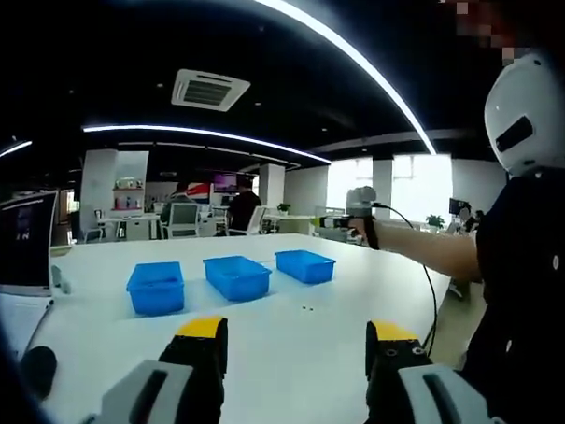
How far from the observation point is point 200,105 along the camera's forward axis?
2.33m

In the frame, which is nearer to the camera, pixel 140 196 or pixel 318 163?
pixel 140 196

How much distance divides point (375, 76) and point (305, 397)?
2.35 m

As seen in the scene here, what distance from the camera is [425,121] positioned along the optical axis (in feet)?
7.77

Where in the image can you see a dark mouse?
(36, 369)

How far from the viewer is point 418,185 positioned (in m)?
3.35

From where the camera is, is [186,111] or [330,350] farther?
[186,111]

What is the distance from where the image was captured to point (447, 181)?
2.90m

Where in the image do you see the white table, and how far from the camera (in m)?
(287, 364), 0.193 m

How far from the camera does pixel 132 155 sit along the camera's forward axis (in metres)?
2.93

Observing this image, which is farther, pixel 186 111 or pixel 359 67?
pixel 186 111

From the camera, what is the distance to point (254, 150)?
15.031 feet

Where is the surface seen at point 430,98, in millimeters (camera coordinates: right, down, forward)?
(1976, -1627, 1785)

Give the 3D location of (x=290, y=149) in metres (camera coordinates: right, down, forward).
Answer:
(0.183, -1.415, 4.326)

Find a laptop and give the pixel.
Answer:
[25, 243]

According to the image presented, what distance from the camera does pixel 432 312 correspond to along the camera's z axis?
0.29m

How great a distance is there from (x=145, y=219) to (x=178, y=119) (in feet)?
5.97

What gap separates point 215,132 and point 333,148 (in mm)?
2573

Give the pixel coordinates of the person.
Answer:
(529, 271)

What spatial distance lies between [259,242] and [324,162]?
13.519 feet

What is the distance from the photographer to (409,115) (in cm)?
209.3

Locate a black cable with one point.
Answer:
(433, 292)
